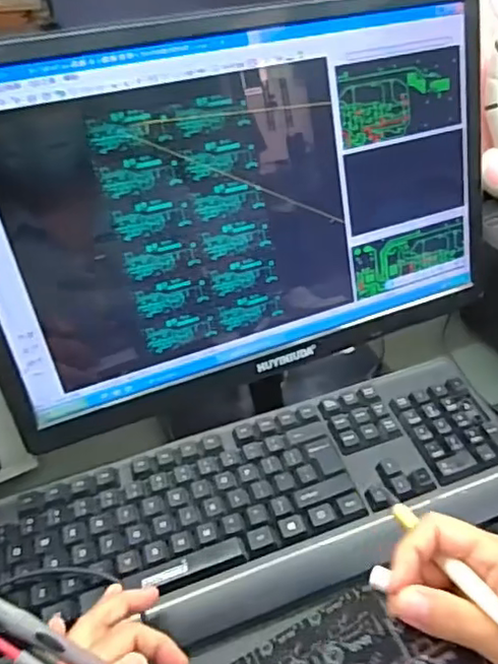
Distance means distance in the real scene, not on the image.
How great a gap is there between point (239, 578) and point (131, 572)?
74 millimetres

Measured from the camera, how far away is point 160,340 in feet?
1.722

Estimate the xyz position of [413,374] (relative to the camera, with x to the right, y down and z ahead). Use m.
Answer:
(0.155, 0.039, 0.576)

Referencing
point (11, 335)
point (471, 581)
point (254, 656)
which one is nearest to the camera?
point (471, 581)

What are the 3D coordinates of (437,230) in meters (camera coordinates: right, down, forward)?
(0.178, -0.096, 0.571)

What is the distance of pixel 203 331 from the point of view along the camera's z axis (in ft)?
1.757

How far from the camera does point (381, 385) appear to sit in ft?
1.873

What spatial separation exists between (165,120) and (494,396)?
0.444m

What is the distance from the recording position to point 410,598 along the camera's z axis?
31.5cm

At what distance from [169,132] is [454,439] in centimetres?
33.4

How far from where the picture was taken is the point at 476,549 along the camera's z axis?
1.072 feet

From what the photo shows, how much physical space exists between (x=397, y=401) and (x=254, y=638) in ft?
0.736

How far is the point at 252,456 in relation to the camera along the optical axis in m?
0.523

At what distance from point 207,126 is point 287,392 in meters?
0.282

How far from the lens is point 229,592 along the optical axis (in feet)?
1.487

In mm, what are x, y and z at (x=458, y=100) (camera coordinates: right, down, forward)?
(184, -204, 524)

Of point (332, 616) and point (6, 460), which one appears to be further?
point (6, 460)

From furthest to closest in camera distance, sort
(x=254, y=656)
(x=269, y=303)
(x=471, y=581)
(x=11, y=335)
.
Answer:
(x=269, y=303)
(x=11, y=335)
(x=254, y=656)
(x=471, y=581)

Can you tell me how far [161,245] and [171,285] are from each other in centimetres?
3.5

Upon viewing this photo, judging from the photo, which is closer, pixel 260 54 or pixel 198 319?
pixel 260 54

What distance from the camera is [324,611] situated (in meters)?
0.439

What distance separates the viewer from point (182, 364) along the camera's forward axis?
1.778 feet

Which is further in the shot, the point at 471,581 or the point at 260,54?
the point at 260,54
